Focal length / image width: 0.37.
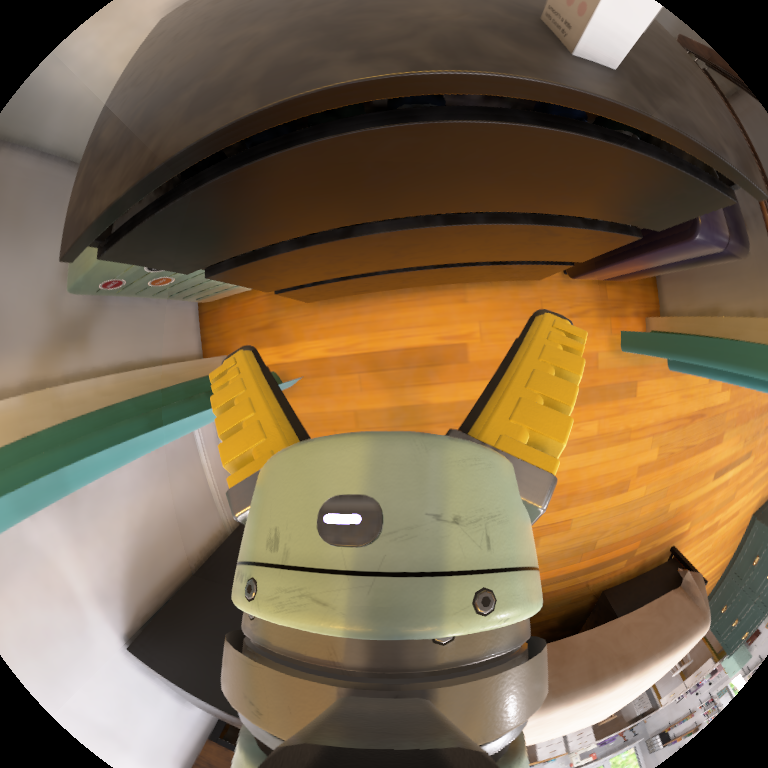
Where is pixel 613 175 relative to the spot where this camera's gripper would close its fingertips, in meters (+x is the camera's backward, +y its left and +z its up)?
(-0.015, -0.186, 0.159)

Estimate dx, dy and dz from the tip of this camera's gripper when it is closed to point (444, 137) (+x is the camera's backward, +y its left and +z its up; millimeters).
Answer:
(-10, -35, 141)

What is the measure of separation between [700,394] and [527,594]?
4.911 ft

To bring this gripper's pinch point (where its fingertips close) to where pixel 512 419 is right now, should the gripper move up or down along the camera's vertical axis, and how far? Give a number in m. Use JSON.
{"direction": "down", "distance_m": 0.022}

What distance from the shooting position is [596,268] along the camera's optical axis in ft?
1.658

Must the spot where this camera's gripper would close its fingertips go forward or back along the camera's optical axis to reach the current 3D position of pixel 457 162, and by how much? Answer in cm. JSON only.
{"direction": "forward", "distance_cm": 3.9}

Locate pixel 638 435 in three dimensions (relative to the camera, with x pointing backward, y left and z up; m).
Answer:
(-0.748, -0.955, -0.193)

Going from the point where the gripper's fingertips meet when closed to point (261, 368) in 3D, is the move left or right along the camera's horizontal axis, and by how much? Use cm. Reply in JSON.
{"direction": "left", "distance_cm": 5.0}

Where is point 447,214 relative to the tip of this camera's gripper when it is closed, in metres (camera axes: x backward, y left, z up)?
(-0.170, -0.072, 0.187)

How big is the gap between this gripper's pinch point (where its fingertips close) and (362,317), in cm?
71.4

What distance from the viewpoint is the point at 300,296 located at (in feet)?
2.067

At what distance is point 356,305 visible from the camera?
2.631 feet

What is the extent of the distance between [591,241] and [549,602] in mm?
1494

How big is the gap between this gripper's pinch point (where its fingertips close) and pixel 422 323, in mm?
698

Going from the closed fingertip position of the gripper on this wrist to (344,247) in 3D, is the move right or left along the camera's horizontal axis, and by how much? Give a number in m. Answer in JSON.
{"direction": "left", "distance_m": 0.055}

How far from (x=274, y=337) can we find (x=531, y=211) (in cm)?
79.6

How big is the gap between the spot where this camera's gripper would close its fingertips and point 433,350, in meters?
0.699

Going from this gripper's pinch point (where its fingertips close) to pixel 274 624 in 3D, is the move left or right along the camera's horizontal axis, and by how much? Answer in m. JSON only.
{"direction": "left", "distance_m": 0.020}

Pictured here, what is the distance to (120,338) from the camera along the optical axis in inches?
20.86

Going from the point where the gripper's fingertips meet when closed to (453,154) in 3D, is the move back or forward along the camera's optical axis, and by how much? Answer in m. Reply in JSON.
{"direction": "forward", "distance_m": 0.029}
